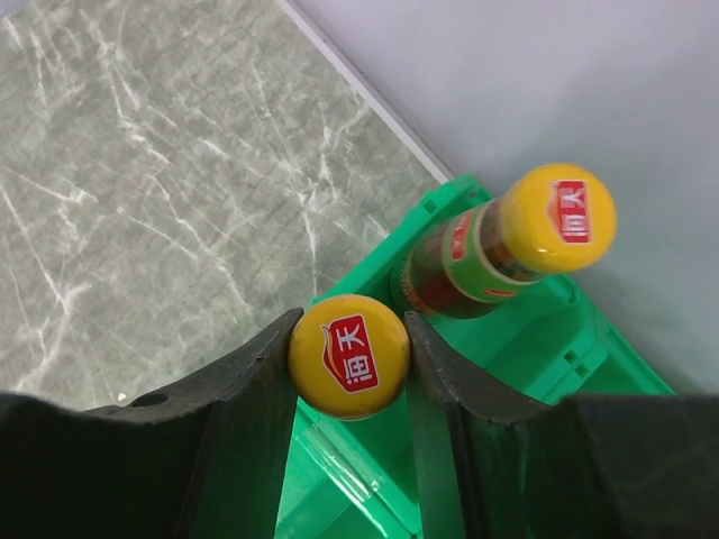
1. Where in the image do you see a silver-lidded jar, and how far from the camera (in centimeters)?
can't see any silver-lidded jar
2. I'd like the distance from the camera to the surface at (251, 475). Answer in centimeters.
9.0
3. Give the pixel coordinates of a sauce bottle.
(349, 357)
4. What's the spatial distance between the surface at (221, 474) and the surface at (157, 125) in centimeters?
30.7
